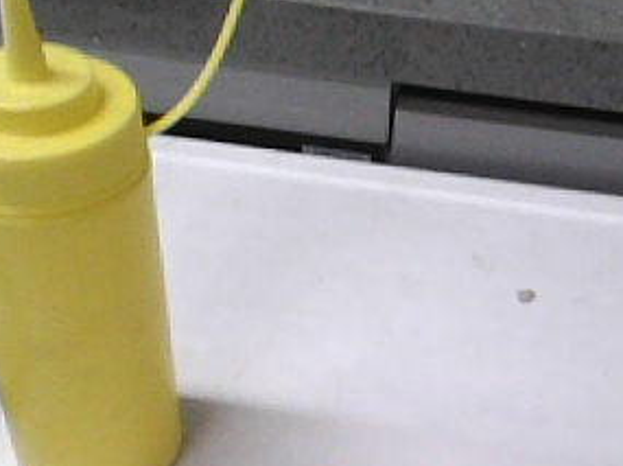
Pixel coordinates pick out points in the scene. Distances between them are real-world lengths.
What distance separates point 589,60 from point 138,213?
273 mm

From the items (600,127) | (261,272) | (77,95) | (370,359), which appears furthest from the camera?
(600,127)

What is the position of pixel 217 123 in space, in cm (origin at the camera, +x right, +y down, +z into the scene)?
(-5.2, -6.1, 61.0)

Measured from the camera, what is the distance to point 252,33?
549 mm

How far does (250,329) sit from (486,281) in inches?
4.60

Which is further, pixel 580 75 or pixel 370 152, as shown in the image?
pixel 370 152

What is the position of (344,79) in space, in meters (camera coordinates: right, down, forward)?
(0.018, -0.081, 0.576)

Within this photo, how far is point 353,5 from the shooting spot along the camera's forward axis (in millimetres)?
530

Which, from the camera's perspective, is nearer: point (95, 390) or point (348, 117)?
point (95, 390)

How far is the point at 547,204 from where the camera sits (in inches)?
22.12

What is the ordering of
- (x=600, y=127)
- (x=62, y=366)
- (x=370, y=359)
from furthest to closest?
(x=600, y=127)
(x=370, y=359)
(x=62, y=366)

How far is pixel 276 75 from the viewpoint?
0.58 metres

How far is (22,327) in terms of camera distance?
0.34 metres

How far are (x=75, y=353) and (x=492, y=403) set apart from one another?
0.19m

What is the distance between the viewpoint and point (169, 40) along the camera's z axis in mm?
565

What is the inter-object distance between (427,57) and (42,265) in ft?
0.88

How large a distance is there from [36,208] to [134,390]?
0.266 feet

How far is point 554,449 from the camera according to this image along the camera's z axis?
434 millimetres

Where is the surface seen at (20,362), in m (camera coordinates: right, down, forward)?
(-0.095, 0.042, 0.358)

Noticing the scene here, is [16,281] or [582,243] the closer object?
[16,281]

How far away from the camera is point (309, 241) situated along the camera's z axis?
1.760 feet

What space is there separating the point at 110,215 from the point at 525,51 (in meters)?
0.27

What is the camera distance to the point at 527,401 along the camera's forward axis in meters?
0.46
